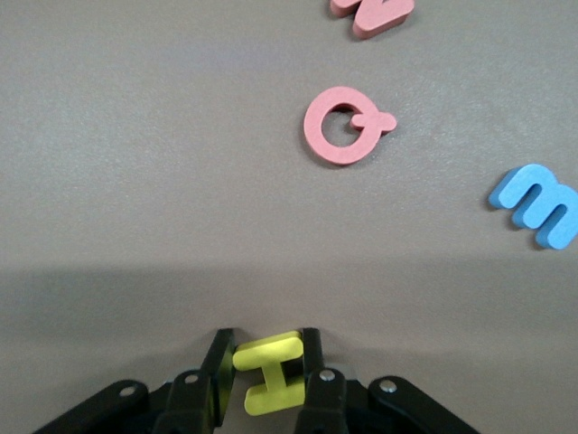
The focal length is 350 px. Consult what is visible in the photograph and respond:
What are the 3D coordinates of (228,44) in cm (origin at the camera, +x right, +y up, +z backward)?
(-2.8, 7.8, -15.7)

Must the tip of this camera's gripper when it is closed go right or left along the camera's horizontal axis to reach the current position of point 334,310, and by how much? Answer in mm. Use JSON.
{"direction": "right", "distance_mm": 31}

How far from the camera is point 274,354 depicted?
0.151 meters

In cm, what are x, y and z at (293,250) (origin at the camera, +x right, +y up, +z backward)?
(0.1, -1.5, -15.8)

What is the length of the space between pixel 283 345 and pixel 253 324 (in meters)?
0.017

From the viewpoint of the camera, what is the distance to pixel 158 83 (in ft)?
0.515

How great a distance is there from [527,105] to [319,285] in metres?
0.124

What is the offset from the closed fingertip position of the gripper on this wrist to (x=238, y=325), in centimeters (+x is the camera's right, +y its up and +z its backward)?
(-1.3, 1.1, 0.5)

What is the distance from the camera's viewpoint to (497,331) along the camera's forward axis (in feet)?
0.515

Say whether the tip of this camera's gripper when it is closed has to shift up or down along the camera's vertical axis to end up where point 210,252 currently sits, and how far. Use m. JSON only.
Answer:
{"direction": "up", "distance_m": 0.044}

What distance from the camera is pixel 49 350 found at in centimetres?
16.0

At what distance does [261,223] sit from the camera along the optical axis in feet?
0.518

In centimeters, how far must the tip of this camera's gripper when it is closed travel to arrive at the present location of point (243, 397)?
2.6

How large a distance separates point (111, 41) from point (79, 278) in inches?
4.29

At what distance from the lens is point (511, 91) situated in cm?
15.5

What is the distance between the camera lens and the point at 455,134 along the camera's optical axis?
0.156 meters

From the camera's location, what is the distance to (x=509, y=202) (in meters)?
0.149

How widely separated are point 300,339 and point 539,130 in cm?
14.2

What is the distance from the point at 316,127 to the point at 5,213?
147 mm

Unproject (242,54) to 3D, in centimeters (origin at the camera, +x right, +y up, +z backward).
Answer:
(-2.2, 7.4, -15.7)

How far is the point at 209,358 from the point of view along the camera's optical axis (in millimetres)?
131

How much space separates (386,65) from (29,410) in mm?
228
